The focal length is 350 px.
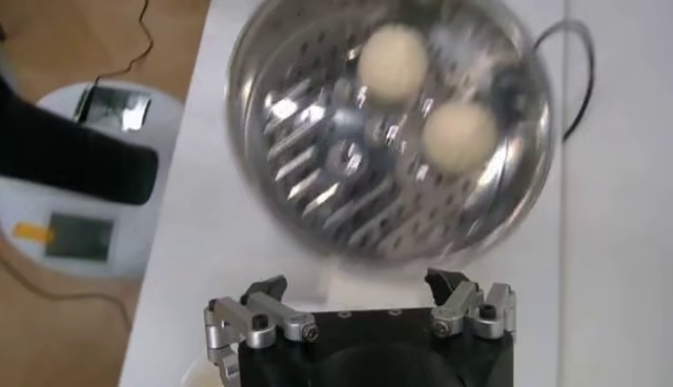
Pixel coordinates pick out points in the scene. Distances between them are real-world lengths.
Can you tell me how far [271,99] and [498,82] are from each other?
0.238m

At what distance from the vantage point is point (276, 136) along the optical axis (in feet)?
1.178

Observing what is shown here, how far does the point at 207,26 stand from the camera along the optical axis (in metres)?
0.532

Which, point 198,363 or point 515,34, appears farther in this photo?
point 198,363

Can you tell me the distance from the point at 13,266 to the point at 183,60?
88.8 cm

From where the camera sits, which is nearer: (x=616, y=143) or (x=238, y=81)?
(x=238, y=81)

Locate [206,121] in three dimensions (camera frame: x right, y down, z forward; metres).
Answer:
(-0.195, -0.115, 0.505)

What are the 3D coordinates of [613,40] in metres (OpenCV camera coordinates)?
(0.459, -0.268, 0.575)

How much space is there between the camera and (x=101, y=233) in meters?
0.920

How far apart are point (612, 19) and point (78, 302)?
1543mm

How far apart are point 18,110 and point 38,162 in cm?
11.1

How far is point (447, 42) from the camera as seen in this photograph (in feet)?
1.295

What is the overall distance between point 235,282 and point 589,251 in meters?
0.530

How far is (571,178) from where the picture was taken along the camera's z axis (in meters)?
0.547

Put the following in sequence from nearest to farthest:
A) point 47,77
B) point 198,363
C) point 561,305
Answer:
point 198,363 < point 561,305 < point 47,77

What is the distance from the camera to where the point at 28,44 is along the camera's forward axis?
123.2 centimetres

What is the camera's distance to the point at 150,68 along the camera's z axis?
126.6cm

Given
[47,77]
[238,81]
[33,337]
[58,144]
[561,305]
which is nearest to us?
[238,81]

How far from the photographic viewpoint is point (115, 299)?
3.668 feet

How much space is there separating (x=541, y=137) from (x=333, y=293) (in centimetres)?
31.8

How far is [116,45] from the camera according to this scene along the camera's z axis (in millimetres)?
1266

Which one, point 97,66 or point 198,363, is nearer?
point 198,363

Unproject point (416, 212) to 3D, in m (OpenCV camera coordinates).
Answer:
(0.081, 0.013, 0.363)
